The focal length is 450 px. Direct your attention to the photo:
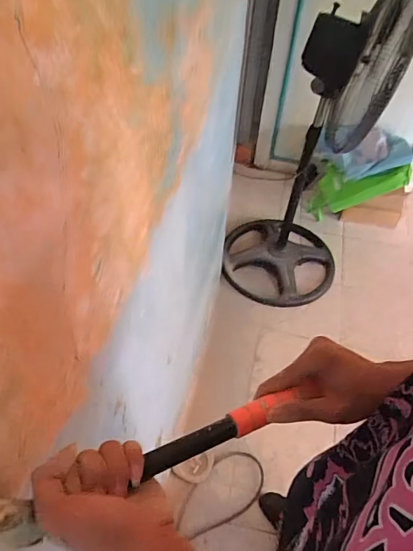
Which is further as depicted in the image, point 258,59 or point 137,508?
point 258,59

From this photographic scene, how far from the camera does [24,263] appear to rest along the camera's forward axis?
0.289m

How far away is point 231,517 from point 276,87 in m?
1.849

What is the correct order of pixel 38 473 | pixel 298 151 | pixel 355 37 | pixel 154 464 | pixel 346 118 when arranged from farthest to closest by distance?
pixel 298 151 → pixel 346 118 → pixel 355 37 → pixel 154 464 → pixel 38 473

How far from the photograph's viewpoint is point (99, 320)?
0.465 metres

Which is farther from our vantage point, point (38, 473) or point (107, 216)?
point (107, 216)

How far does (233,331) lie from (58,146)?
1408mm

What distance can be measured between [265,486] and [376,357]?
2.433ft

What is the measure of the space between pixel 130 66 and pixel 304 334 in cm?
145.0

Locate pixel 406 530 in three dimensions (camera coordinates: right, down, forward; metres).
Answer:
(0.091, 0.115, 0.192)

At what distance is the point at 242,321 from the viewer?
1.711 metres

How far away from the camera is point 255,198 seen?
2.256 m

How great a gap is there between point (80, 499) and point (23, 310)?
13.2 centimetres

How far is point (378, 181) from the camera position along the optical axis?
6.544 feet

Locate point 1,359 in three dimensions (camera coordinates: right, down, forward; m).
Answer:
(-0.129, 0.053, 0.285)

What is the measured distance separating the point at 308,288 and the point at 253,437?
73.5 cm

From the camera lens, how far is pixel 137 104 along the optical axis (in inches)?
17.67

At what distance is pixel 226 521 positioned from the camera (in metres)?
1.249

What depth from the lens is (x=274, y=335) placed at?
1.695 meters

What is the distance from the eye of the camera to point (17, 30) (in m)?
0.240

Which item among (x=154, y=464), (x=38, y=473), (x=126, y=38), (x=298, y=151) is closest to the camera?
(x=38, y=473)

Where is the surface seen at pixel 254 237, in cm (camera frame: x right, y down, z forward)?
(22.0, -16.6, 209.4)
